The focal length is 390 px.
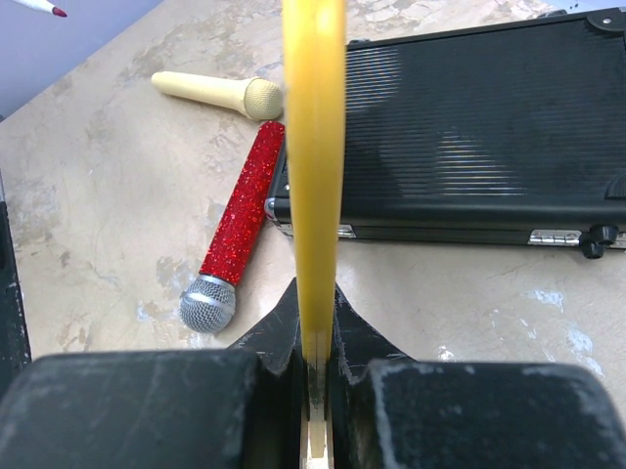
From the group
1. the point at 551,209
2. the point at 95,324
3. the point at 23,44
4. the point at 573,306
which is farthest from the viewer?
the point at 23,44

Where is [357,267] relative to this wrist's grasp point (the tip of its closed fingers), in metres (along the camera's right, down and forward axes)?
(0.035, 0.006, 0.202)

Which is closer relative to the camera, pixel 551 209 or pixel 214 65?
pixel 551 209

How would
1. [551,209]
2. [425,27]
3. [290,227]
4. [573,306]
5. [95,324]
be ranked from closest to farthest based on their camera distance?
[551,209] → [573,306] → [290,227] → [95,324] → [425,27]

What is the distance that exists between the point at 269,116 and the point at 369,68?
13.6cm

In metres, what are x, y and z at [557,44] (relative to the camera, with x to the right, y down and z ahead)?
(0.196, -0.163, 0.316)

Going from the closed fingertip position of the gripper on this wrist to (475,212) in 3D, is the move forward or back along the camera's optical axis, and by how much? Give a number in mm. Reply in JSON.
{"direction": "forward", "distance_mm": 128}

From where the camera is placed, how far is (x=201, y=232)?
0.430m

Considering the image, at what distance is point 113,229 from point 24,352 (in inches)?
6.64

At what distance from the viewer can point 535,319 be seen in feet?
0.943

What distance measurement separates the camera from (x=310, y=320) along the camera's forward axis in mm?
83

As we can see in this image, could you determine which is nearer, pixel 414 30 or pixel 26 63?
pixel 414 30

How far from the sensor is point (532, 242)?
291 mm

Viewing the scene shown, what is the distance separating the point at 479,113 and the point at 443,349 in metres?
0.191

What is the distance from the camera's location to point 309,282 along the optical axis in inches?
2.92

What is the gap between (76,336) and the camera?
422 mm

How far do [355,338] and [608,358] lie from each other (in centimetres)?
26.8

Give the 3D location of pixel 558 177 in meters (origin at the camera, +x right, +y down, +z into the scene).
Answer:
(0.167, -0.045, 0.268)

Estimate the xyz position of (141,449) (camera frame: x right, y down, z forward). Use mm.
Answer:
(-14, 16, 29)

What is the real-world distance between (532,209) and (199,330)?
0.287 m

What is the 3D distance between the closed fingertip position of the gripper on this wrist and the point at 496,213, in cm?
18.1

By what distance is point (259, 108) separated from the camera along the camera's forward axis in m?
0.440

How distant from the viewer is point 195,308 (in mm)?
335

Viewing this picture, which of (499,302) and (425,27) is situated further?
(425,27)

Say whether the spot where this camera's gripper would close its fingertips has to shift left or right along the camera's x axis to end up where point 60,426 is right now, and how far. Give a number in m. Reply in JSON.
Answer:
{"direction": "left", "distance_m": 0.019}

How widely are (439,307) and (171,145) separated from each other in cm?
39.9

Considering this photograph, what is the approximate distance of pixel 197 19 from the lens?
629mm
